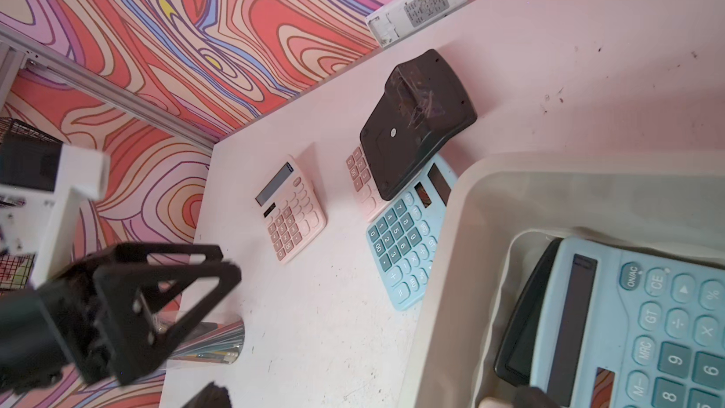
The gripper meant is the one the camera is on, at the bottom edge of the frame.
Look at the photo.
| viewer distance to the blue calculator at [403, 238] (cm) | 35.9 |
| end effector tip to the off-white storage box at [429, 338] distance (cm) | 9.3 |
| the blue calculator at [403, 238] side-to-side offset from the jaws (cm; use signs: + is right) | 3.0 |
